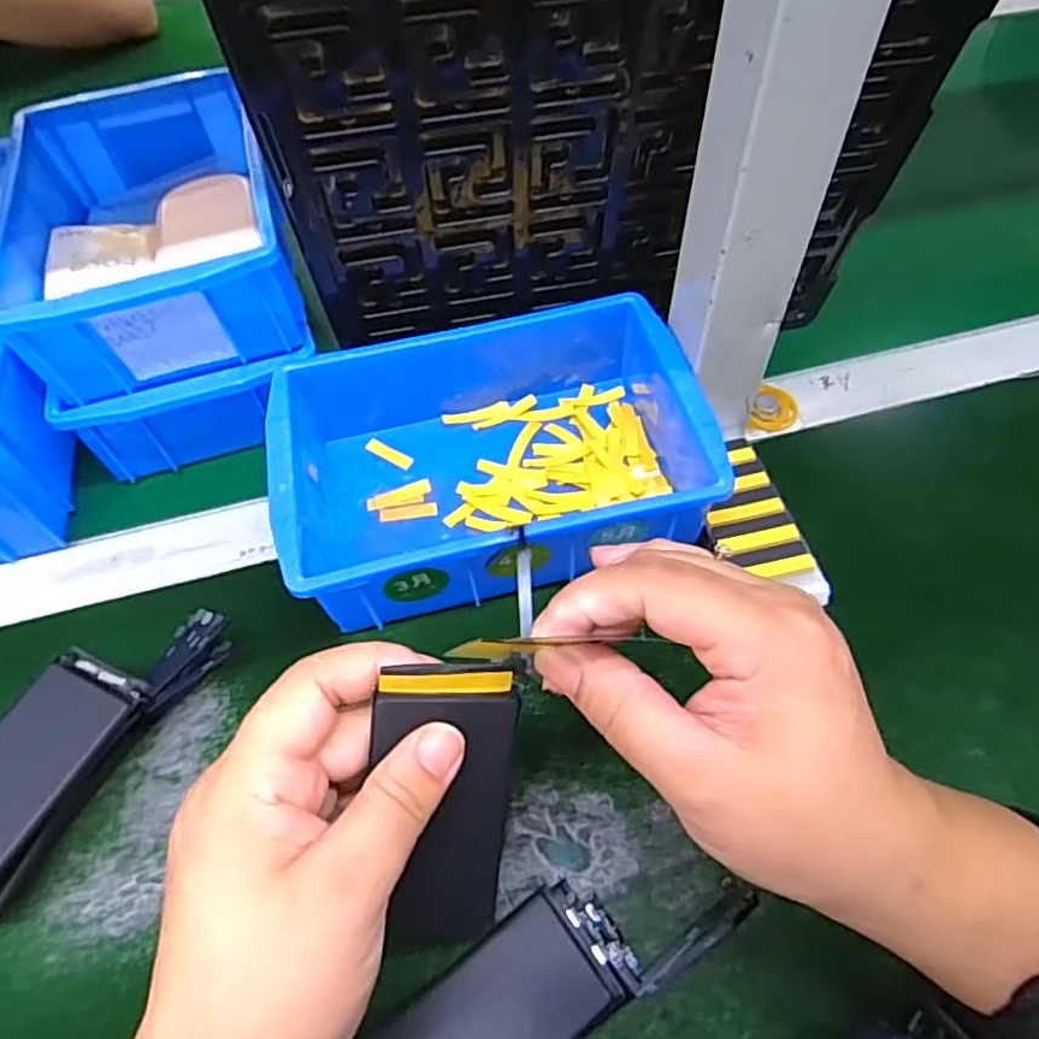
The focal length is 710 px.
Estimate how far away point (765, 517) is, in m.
0.348
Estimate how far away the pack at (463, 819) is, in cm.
22.5
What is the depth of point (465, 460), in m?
0.328
